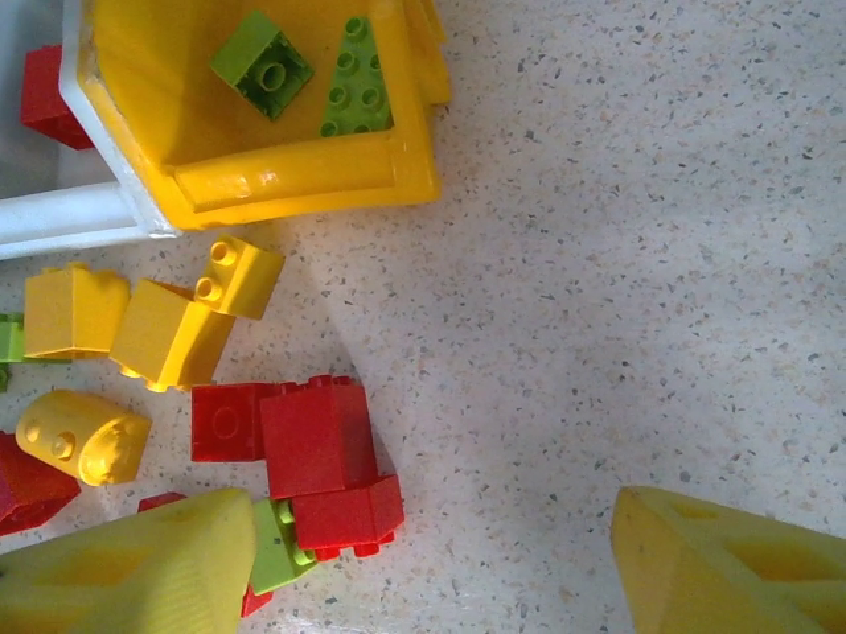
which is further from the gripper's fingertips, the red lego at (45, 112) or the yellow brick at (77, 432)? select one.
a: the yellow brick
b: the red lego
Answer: b
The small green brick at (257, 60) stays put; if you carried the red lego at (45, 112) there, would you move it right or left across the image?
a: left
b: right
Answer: b
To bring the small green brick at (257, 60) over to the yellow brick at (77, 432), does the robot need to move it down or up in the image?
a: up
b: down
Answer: b
